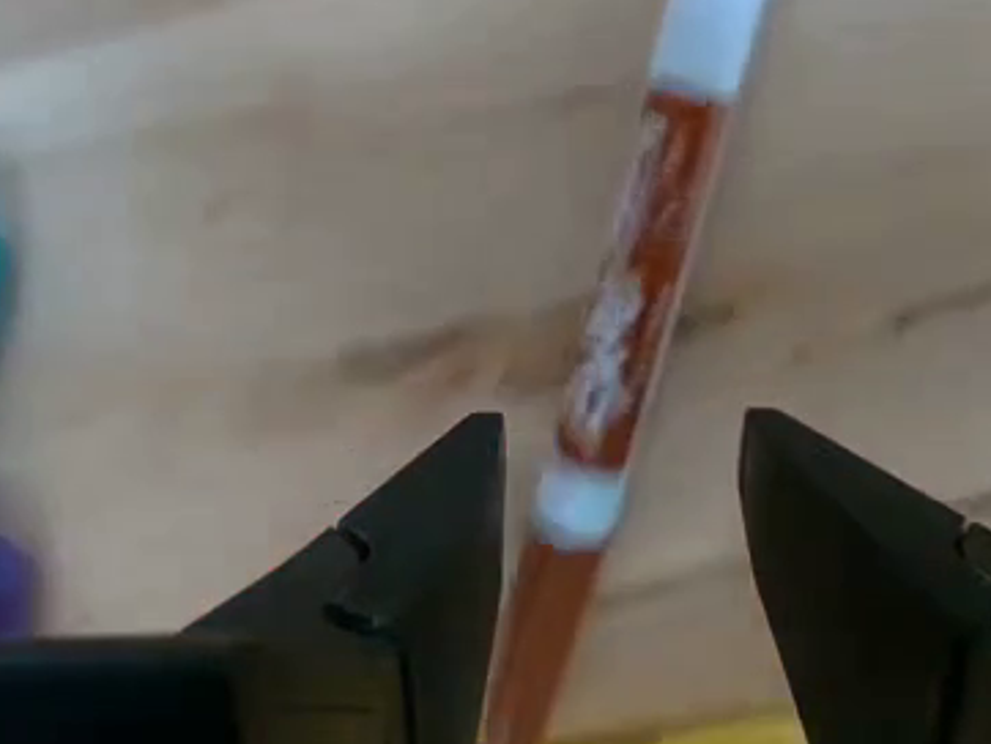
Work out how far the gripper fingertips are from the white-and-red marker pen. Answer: 1 inch
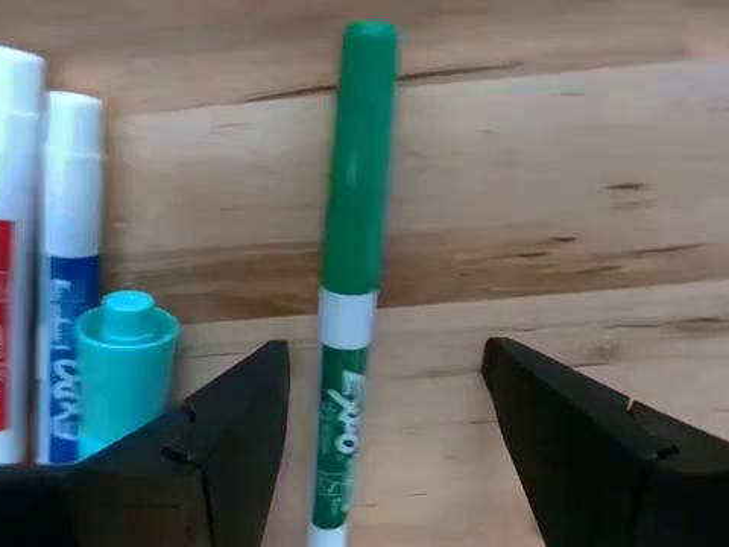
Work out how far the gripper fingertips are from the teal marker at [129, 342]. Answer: 2 inches
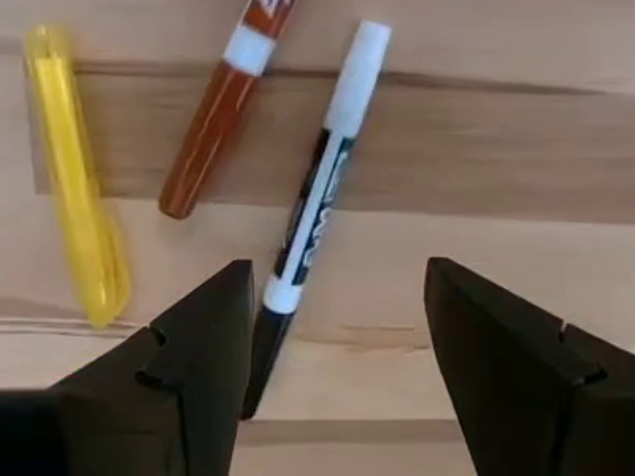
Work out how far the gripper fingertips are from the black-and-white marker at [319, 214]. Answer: 2 inches
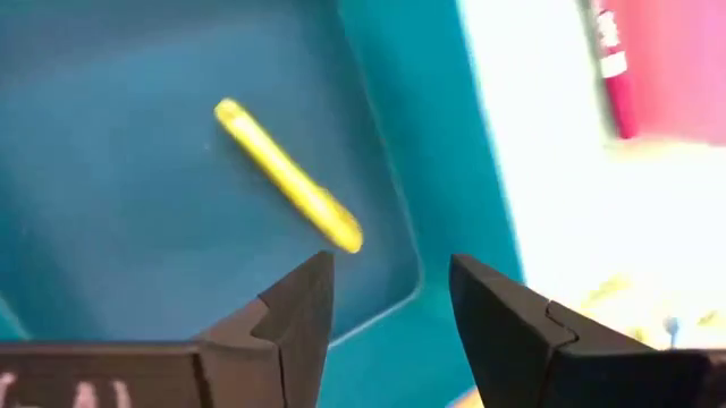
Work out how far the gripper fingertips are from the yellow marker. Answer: 3 inches
